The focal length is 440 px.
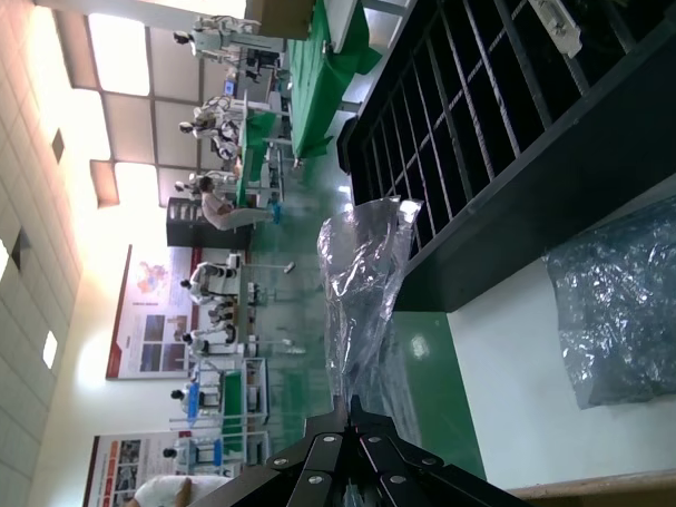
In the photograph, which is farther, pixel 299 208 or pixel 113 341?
pixel 113 341

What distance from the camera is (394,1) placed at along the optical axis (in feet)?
9.17

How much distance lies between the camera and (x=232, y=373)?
661.5 centimetres

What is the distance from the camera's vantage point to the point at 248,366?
6.92 m

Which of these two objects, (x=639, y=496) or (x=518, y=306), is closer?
(x=639, y=496)

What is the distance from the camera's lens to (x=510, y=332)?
577 mm

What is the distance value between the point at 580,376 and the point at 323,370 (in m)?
3.72

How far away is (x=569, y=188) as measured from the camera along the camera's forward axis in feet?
1.31

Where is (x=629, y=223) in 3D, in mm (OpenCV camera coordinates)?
(274, -28, 411)

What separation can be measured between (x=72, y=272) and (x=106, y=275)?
63.6 centimetres

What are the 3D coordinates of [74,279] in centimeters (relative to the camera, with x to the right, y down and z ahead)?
(-461.0, 44.7, 749.6)

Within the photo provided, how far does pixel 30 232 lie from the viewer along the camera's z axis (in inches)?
227.04

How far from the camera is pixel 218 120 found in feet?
19.66

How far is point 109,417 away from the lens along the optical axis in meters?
6.93

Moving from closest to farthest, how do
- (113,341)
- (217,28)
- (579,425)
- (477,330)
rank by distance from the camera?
1. (579,425)
2. (477,330)
3. (217,28)
4. (113,341)

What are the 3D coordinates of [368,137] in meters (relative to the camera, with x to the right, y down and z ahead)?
(0.050, -0.195, 0.735)

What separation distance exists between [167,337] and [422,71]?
8.10 metres

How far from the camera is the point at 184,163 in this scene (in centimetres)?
839.8

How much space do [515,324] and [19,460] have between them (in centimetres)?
736.5

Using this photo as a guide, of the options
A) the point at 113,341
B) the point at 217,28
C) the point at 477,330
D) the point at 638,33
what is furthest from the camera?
the point at 113,341

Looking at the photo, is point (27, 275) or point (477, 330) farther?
point (27, 275)

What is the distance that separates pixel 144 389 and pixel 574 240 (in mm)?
8028

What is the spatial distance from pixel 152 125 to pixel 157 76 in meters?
0.96
